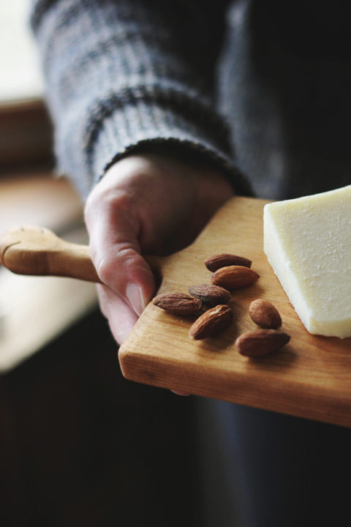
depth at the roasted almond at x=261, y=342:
36.0 centimetres
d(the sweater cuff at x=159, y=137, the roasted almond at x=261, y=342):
15.3 centimetres
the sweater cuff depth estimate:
46.1 centimetres
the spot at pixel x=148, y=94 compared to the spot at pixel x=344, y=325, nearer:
The spot at pixel x=344, y=325
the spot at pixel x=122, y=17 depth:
57.0 centimetres
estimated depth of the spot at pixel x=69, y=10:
57.4 centimetres
